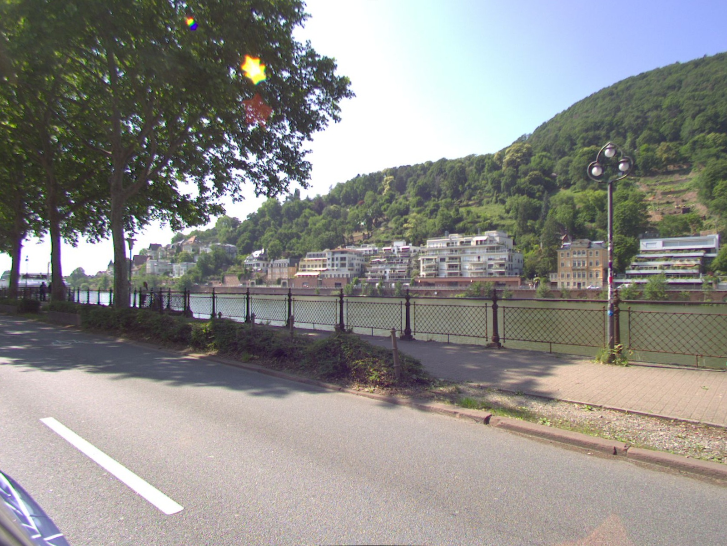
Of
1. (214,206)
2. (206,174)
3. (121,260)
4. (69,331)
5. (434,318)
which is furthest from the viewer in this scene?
(214,206)

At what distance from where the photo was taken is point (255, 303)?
54.6 feet

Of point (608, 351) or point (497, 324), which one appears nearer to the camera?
point (608, 351)

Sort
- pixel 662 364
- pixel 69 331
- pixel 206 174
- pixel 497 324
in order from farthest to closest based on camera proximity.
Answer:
1. pixel 206 174
2. pixel 69 331
3. pixel 497 324
4. pixel 662 364

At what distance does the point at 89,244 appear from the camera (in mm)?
41528

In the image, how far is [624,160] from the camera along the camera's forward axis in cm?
794

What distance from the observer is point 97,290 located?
108 feet

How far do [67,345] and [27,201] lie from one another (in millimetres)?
33094

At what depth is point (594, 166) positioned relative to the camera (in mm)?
8361

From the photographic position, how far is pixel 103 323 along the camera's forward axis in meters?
14.9

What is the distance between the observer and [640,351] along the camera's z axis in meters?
8.47

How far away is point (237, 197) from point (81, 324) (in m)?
10.5

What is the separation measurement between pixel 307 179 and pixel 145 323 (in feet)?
38.8

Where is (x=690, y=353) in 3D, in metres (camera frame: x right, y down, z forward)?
(5.62, 1.34, 7.64)

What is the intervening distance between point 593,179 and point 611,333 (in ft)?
9.00

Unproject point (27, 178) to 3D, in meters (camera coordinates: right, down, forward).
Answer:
(-26.51, -7.27, 36.48)

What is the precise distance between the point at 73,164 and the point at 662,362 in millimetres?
32182

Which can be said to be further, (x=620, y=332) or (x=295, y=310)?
(x=295, y=310)

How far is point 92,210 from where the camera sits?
130ft

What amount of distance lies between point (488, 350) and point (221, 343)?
585cm

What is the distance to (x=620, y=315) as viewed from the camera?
8.34 metres

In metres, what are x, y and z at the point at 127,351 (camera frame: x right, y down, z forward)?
(-5.77, 1.86, 11.29)

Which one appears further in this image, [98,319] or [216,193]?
[216,193]
